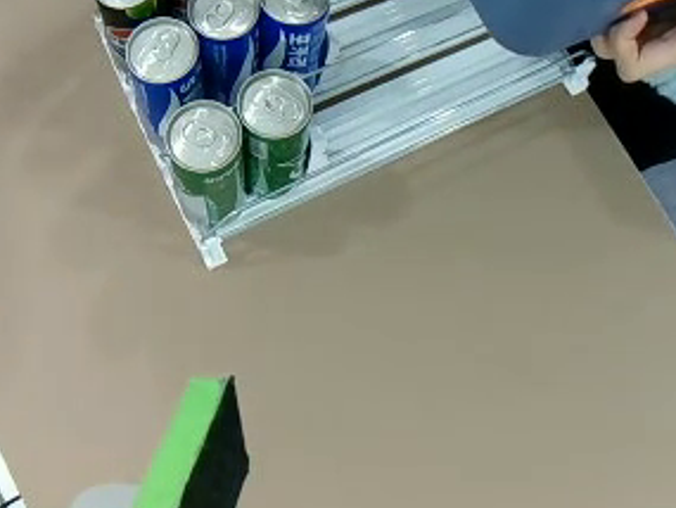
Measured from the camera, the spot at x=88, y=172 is 69.7cm away.
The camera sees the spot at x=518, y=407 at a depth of 66.8cm.
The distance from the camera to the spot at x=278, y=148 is 58.9cm.
